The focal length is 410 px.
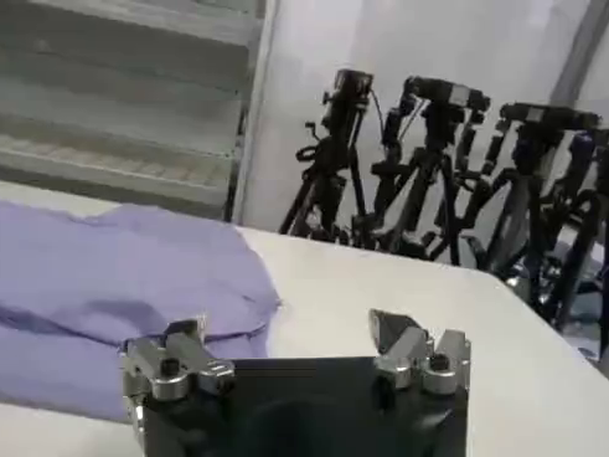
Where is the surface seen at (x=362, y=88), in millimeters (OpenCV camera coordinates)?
(130, -312, 934)

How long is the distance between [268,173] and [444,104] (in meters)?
0.572

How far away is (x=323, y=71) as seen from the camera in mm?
1360

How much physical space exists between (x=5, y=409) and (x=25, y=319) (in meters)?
0.089

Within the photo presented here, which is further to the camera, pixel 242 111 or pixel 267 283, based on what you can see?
pixel 242 111

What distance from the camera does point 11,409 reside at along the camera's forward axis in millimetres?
235

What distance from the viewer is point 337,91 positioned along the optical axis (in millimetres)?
1053

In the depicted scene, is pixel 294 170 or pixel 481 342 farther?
pixel 294 170

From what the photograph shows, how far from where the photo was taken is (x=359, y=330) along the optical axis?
40.7 centimetres

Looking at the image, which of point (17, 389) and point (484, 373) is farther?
point (484, 373)

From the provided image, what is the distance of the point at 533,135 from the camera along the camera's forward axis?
1.126 meters

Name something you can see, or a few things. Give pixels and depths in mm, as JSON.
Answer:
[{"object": "shirt", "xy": [41, 273], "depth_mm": 367}]

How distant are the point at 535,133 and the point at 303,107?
65.8 cm

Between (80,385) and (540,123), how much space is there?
1201 mm

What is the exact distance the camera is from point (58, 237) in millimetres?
441

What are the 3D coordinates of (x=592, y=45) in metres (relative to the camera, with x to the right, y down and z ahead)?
(1.000, -0.635, 1.485)

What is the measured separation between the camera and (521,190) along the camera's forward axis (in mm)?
1154

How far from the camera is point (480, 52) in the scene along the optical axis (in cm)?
148.0
